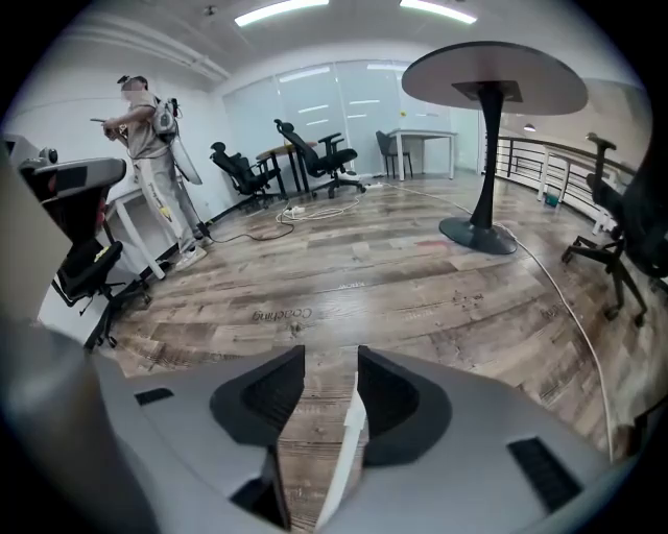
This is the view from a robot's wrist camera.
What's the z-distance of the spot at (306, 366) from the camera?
0.33 m
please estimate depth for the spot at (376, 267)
0.56 m
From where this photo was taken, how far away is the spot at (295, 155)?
2.38 m
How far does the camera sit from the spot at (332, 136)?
1.23 m
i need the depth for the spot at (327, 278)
0.56 m
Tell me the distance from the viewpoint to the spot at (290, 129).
1.50 m
